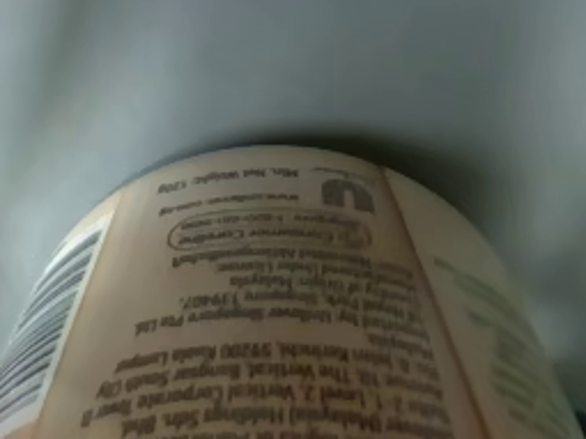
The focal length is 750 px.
the spot at pixel (19, 5) camera range ... 8.4 centimetres
distance camera to the spot at pixel (168, 33) ... 8.6 centimetres
the spot at pixel (8, 263) depth estimate ... 10.3 centimetres
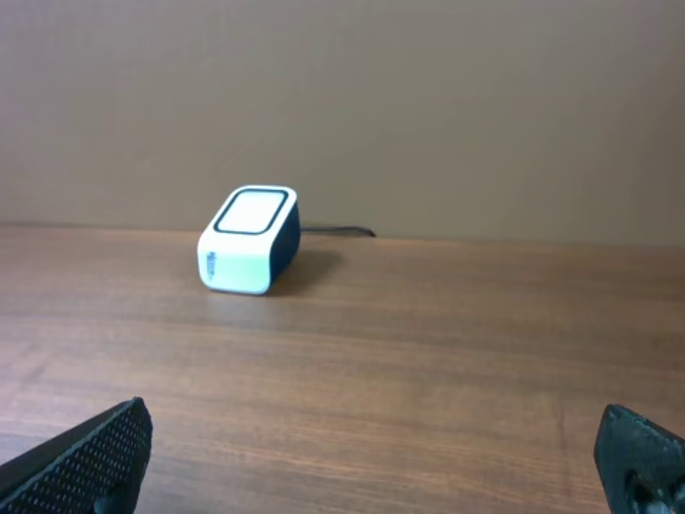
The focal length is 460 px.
the spot at pixel (263, 126) camera range ... 61.0 centimetres
distance camera to the spot at pixel (254, 319) ... 47.7 centimetres
the spot at pixel (161, 299) depth estimate ... 53.0 centimetres
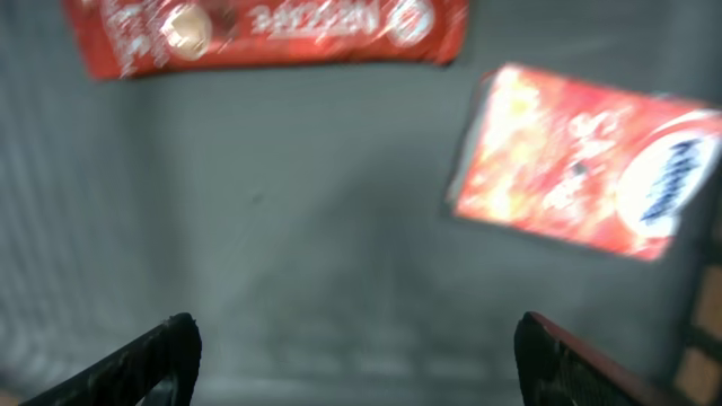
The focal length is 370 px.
the spot at pixel (508, 288) camera range ... 16.6 centimetres
distance camera to the spot at pixel (411, 86) ... 14.8 centimetres
the spot at pixel (535, 364) depth estimate ... 8.5 centimetres
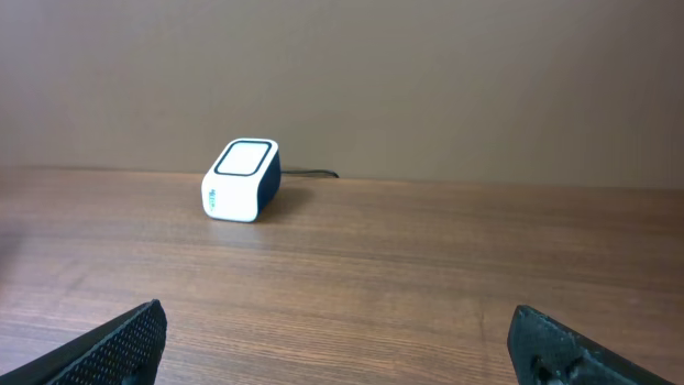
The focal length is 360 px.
the spot at pixel (649, 261) camera range ... 40.1 centimetres
distance camera to the spot at pixel (650, 100) ... 50.7 centimetres
the spot at pixel (418, 300) depth estimate ... 36.0 centimetres
